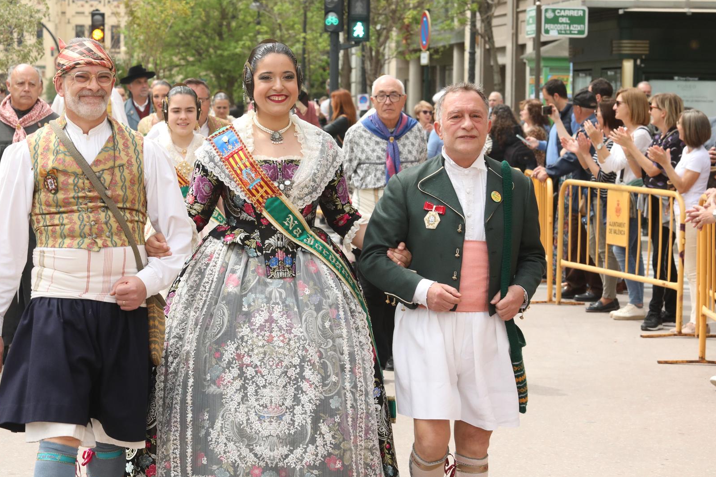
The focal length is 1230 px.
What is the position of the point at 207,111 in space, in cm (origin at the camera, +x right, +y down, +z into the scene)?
(-123, -103, 1007)

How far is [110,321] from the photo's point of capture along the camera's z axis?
4313 mm

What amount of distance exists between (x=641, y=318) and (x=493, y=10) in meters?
19.4

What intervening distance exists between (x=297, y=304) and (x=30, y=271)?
11.4ft

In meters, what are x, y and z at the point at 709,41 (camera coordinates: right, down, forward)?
(6.24, -3.50, 22.04)

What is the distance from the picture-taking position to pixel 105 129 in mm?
4456

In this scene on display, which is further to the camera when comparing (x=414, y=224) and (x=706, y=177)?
(x=706, y=177)

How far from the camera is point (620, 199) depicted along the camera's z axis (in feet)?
36.4

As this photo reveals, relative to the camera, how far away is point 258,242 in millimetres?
4579

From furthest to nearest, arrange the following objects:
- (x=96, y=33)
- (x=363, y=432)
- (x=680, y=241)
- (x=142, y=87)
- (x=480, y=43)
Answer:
(x=480, y=43)
(x=96, y=33)
(x=142, y=87)
(x=680, y=241)
(x=363, y=432)

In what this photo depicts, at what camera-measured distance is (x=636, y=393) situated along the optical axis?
799 cm

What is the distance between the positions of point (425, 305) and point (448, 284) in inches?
4.7

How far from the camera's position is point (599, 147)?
11308 millimetres

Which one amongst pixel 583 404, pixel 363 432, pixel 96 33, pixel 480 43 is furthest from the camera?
pixel 480 43

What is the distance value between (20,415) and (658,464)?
3432 millimetres

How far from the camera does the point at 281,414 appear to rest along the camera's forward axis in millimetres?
4324

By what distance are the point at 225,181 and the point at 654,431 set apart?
3.41 m

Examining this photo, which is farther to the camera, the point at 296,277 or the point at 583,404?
the point at 583,404

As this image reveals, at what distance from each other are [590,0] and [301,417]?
15483mm

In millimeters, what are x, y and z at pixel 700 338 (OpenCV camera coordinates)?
(2516, 739, 9082)

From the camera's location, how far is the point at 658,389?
8.10m

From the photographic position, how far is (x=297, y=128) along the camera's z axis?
4842 millimetres
